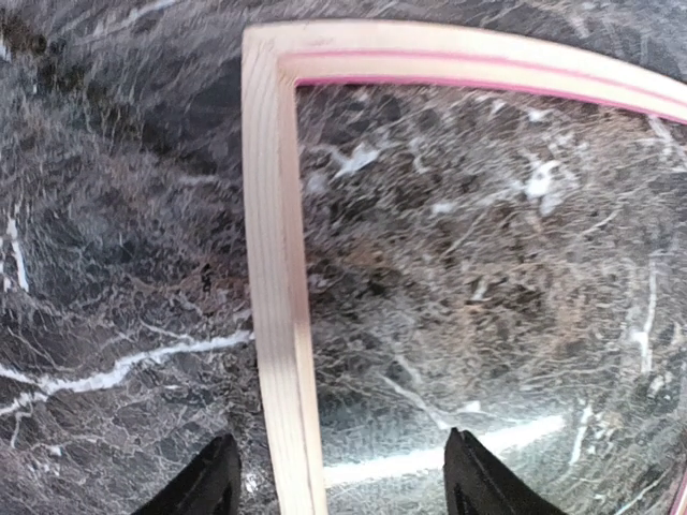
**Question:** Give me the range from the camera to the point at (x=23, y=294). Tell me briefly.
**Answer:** It's 14.1 cm away.

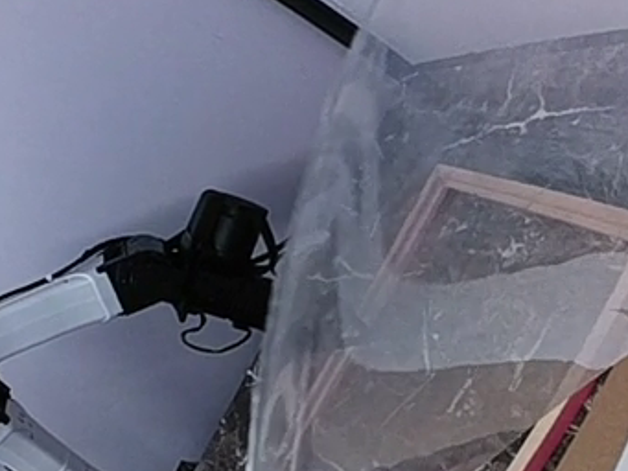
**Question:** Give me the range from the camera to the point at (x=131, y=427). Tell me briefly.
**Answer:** It's 90.2 cm away.

